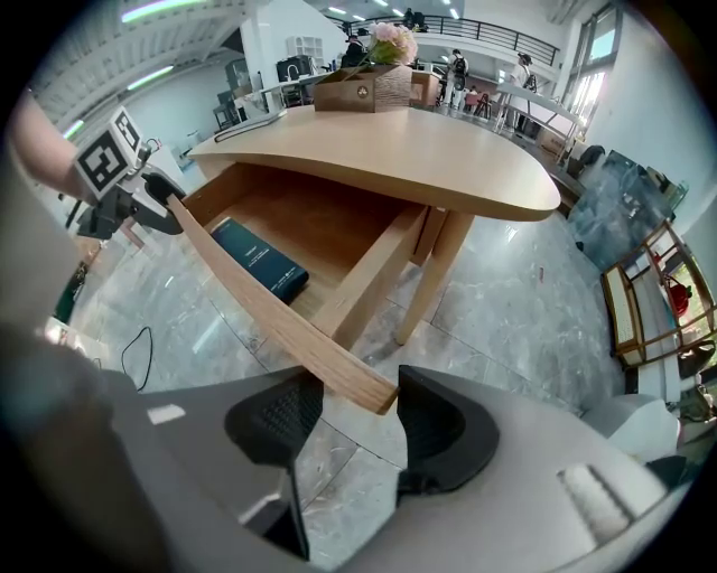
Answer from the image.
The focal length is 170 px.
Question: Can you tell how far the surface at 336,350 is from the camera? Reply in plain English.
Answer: Depth: 2.9 inches.

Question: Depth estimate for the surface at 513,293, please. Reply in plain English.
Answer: Approximately 20.9 inches.

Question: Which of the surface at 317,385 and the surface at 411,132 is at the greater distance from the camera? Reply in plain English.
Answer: It's the surface at 411,132.

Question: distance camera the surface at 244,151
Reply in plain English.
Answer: Somewhere near 6.2 inches.

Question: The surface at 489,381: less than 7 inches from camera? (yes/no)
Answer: No

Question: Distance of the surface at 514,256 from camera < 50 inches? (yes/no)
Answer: Yes

